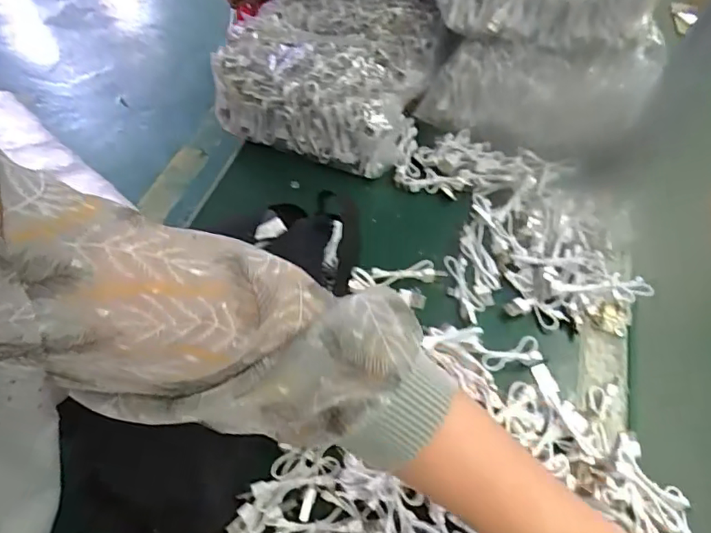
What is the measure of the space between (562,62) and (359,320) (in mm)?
465

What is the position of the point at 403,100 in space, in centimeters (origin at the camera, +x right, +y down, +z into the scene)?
(5.4, -18.4, 59.5)

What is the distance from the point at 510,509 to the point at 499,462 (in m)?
0.023

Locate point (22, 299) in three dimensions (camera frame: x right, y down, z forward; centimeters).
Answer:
(-12.0, 1.2, 19.4)

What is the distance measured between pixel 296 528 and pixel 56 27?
1946 mm

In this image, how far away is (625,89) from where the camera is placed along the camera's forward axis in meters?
0.582

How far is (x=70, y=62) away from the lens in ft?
5.650

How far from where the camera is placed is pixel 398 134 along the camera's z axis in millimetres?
616

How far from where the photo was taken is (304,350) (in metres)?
0.262

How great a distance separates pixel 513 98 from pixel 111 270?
512 mm

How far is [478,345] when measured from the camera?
1.456 ft

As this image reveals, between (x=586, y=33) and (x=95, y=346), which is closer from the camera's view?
(x=95, y=346)

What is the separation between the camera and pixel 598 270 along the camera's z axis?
512 mm

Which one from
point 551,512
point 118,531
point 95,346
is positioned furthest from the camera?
point 118,531

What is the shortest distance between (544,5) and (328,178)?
0.937 feet

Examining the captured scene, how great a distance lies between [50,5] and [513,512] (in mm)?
2262

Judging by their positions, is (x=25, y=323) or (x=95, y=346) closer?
(x=25, y=323)

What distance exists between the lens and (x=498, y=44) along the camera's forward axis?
23.19 inches

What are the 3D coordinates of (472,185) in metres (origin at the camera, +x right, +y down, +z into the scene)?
(0.126, -0.088, 0.579)

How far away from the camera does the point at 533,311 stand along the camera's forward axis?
1.606ft

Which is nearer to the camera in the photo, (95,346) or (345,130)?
(95,346)

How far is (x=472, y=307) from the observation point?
48.9 cm

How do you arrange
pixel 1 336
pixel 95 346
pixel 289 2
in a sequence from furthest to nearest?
pixel 289 2 → pixel 95 346 → pixel 1 336
